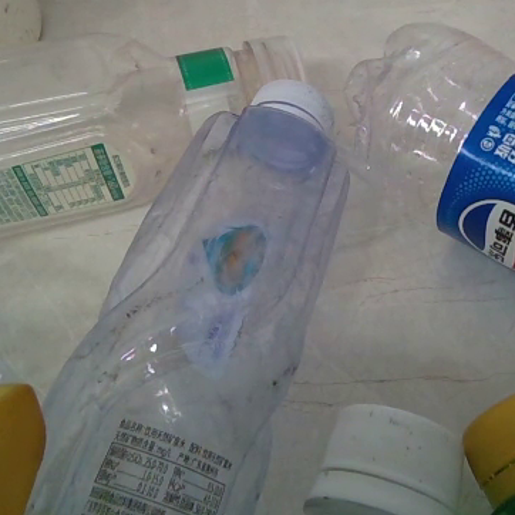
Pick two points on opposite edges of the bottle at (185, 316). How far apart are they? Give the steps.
Actual span ≈ 5.2 cm
Endpoints: (108, 294), (300, 351)
Span in the image = √((300 - 108)² + (351 - 294)²) = 200 px
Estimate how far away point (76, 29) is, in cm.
32.7
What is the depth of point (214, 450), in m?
0.118
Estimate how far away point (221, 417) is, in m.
0.123
